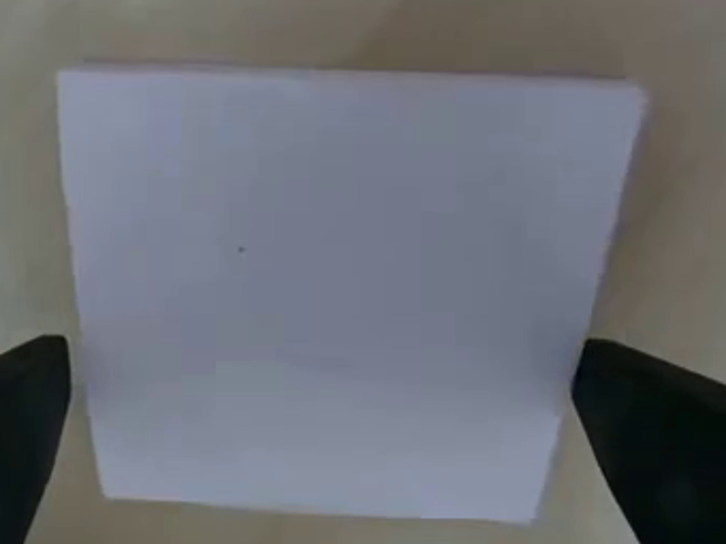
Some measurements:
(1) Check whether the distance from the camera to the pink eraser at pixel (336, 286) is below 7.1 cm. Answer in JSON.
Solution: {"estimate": false}
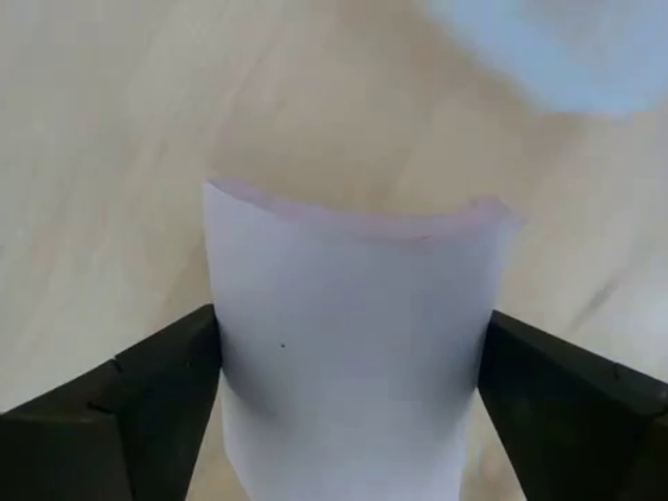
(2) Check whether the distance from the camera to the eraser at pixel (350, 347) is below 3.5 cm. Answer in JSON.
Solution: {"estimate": false}
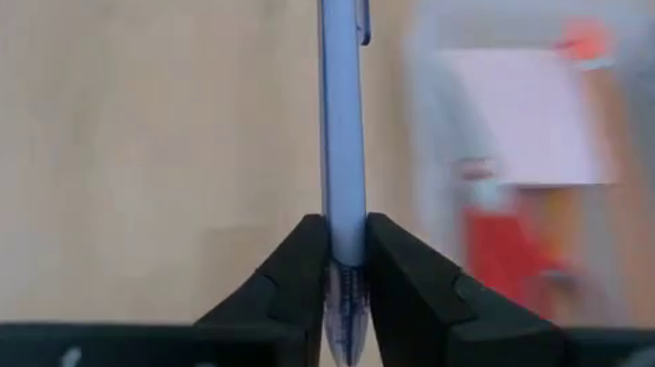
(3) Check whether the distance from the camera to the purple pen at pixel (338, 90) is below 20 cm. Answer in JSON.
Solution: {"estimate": true}
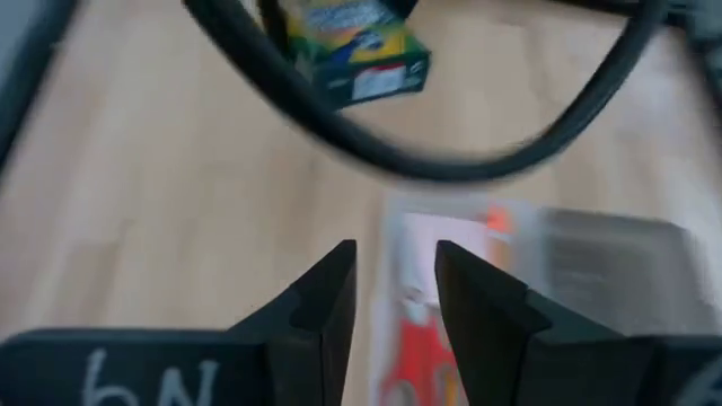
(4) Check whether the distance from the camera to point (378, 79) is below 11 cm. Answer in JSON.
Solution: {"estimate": false}
